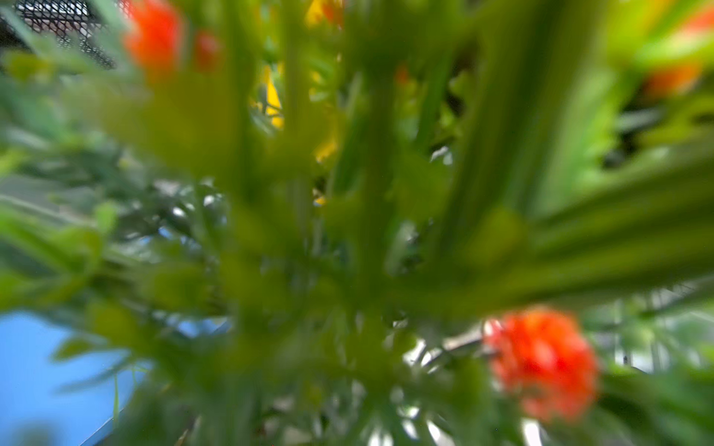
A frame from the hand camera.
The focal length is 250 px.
The distance from the camera to the spot at (212, 371) is three inches.
The camera sees the spot at (206, 411) at a depth of three inches.
As the crow flies, the spot at (598, 428) to the spot at (179, 371) is five inches.
From where the picture was taken, the spot at (598, 428) is about three inches away.
The spot at (249, 358) lies at roughly three inches from the camera.
The camera sees the spot at (217, 370) at a depth of three inches.
The z-distance from the camera to the spot at (225, 394) is three inches.
The distance between the lens and the spot at (179, 371) is three inches.
